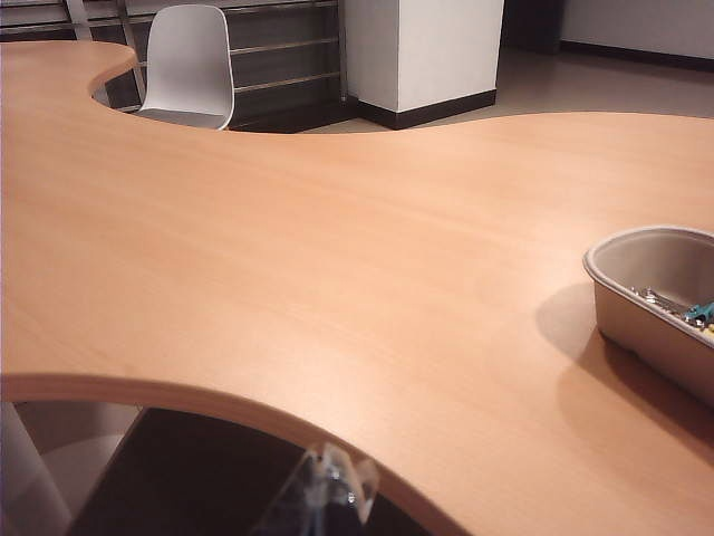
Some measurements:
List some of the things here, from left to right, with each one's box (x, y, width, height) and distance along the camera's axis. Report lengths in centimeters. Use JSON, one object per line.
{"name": "white chair", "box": [135, 4, 99, 126], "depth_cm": 181.8}
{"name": "beige plastic tray", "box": [583, 226, 131, 180], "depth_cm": 35.8}

